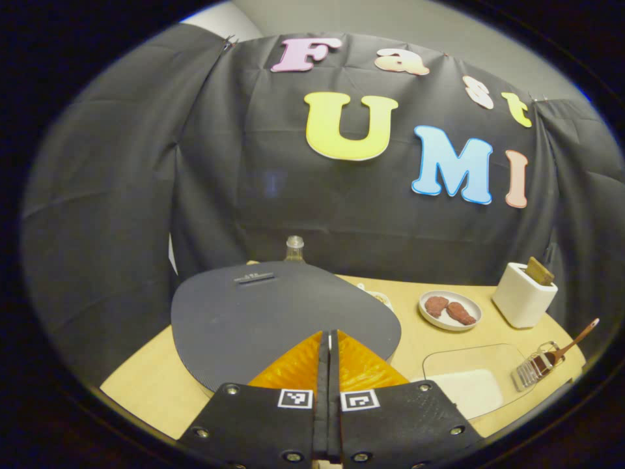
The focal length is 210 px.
[INFO] distance camera to the spot at pixel (262, 227): 81 centimetres.
[INFO] farther of the spot at pixel (250, 93) and the spot at pixel (353, 345): The spot at pixel (250, 93).
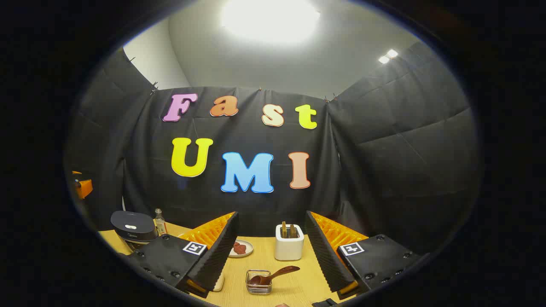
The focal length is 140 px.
[INFO] distance camera to the holder at (289, 244): 46 centimetres.
[INFO] farther of the plate at (248, 248) and the spot at pixel (364, 195): The spot at pixel (364, 195).
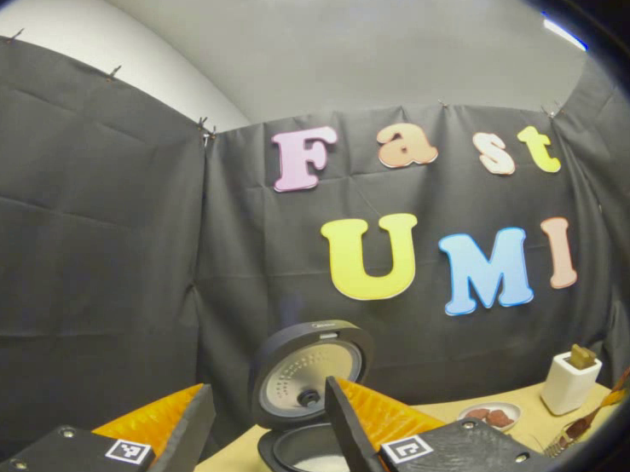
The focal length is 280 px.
[INFO] distance camera to the spot at pixel (47, 153): 52 centimetres.
[INFO] farther of the spot at pixel (51, 232) and the spot at pixel (446, 272): The spot at pixel (446, 272).
